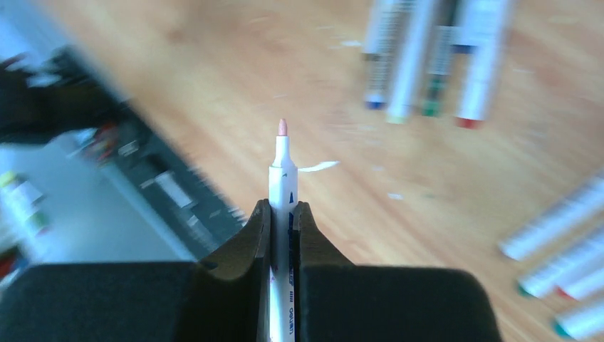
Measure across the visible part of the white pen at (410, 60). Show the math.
Real size ≈ 1.7 cm
Edge pixels: (398, 58), (422, 63)
Size in the image = √((422 − 398)² + (63 − 58)²) = 25 px
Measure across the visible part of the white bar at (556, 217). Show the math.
Real size ≈ 1.8 cm
Edge pixels: (550, 208), (567, 231)
Size in the image = √((567 − 550)² + (231 − 208)²) = 29 px
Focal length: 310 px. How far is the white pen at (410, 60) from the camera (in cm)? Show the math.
Distance from the camera = focal length × real size / size in the image = 310 × 1.7 / 25 = 21.1 cm
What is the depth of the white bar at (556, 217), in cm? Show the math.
Distance from the camera = focal length × real size / size in the image = 310 × 1.8 / 29 = 19.2 cm
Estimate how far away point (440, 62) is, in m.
0.209
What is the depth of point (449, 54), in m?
0.206
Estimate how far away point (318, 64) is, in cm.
25.4
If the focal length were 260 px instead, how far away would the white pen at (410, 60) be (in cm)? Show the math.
Distance from the camera = focal length × real size / size in the image = 260 × 1.7 / 25 = 17.7 cm
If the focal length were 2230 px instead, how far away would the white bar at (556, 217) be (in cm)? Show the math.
Distance from the camera = focal length × real size / size in the image = 2230 × 1.8 / 29 = 138.4 cm
